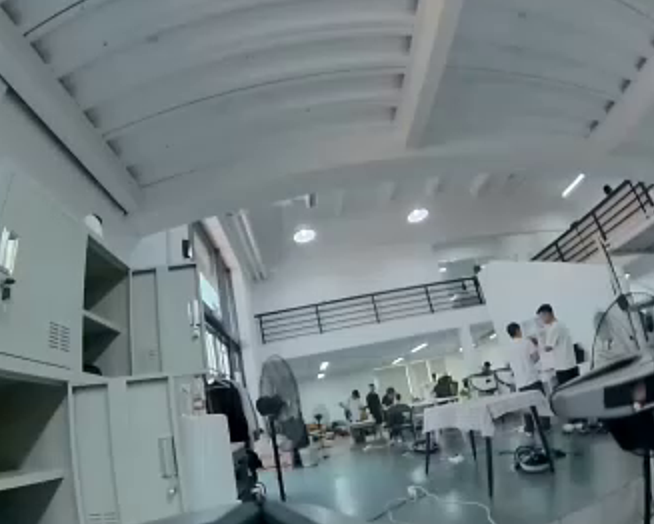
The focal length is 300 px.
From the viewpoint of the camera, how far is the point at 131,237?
1858 mm

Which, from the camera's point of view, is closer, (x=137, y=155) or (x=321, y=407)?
(x=137, y=155)

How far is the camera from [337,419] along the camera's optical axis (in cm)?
522.7

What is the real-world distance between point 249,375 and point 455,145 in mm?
4671

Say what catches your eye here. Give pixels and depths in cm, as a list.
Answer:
- locker (45,427): 44.3 cm

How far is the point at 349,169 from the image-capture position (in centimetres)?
205.9

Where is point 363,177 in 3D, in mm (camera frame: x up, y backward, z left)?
(574, -2149, -246)

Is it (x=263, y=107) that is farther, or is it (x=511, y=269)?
(x=511, y=269)

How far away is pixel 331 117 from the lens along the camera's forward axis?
6.524 feet

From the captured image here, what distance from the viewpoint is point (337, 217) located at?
6.41m

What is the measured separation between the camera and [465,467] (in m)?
2.74

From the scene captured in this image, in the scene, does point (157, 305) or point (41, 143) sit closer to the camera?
point (157, 305)

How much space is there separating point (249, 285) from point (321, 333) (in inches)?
66.80

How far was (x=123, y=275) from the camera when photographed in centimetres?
93.9

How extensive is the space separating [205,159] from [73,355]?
5.536 ft

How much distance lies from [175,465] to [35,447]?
0.39m

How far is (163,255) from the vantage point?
7.722 ft

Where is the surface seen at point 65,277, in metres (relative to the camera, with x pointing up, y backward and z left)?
(0.006, -0.585, 0.635)
